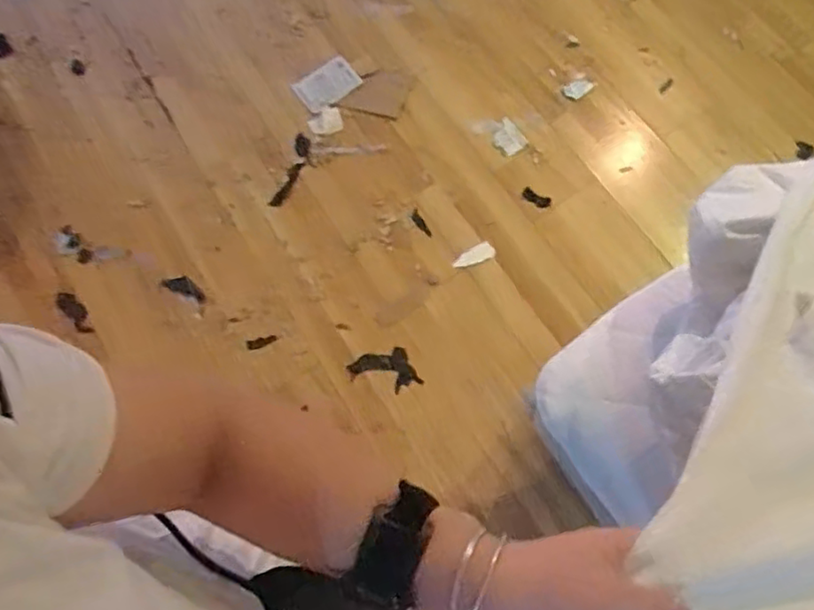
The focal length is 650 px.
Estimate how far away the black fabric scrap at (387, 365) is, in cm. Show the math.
Edge pixels: (351, 378), (413, 365)
Physical size: about 14.6 cm
Size in pixels = sqrt((413 - 351)^2 + (378 - 365)^2) = 63 px
Distance = focal length * physical size / size in pixels = 650 * 14.6 / 63 = 150.6 cm
